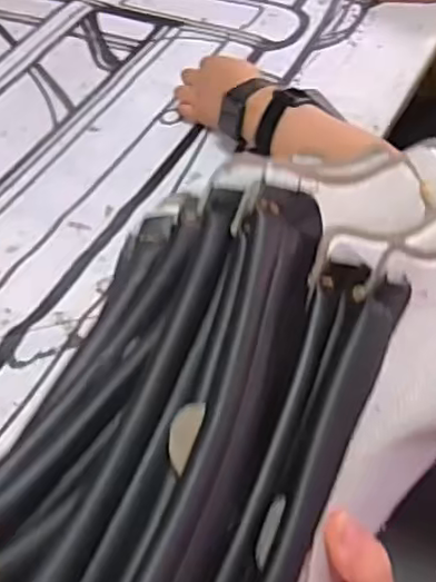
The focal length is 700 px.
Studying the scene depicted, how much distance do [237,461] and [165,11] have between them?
0.803 m

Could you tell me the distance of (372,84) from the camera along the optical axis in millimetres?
785

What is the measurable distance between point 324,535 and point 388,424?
5.7 cm

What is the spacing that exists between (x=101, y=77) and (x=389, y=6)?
38.7 centimetres

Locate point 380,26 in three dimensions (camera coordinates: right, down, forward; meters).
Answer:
(0.210, -0.341, 0.859)

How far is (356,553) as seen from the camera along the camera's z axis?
0.323 m

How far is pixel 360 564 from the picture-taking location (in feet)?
1.064

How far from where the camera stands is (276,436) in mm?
280

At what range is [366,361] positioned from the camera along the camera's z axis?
30.5 centimetres

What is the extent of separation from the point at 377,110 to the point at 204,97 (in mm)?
193

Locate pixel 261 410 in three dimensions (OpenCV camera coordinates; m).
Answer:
(0.018, 0.046, 0.284)

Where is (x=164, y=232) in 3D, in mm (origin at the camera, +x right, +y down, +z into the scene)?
(-28, -33, 379)

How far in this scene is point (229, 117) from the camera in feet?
2.325

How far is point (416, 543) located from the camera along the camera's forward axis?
5.129 feet

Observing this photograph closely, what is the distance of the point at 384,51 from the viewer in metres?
0.821

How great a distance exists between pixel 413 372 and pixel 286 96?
42.0cm

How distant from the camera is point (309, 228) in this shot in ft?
1.037
